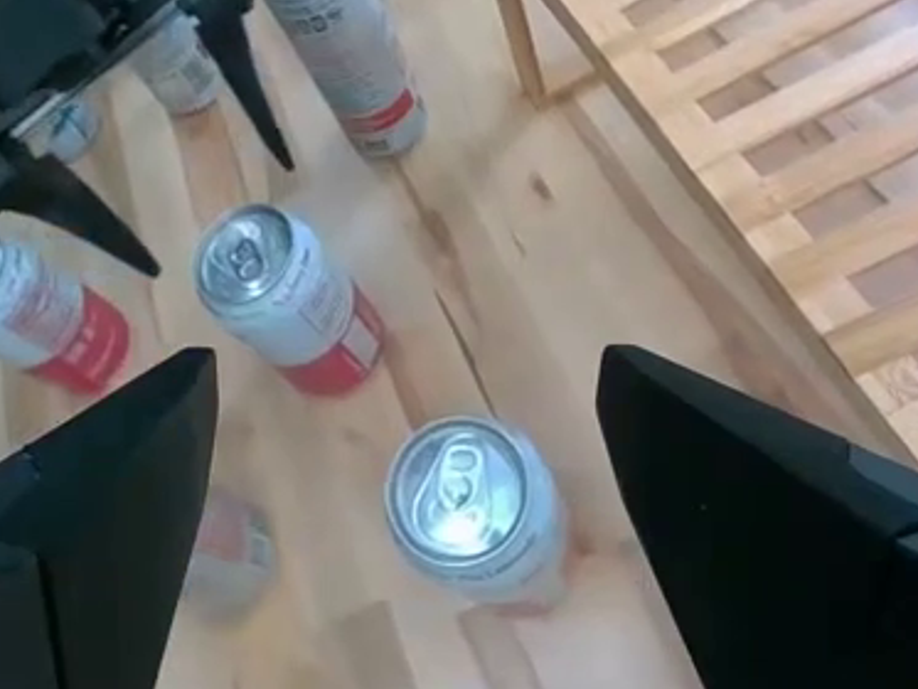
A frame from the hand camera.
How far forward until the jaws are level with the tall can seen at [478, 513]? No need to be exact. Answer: 0.14 m
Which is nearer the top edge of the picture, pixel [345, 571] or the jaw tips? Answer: the jaw tips
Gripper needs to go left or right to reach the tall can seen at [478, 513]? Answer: right
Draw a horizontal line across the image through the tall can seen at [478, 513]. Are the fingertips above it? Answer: yes
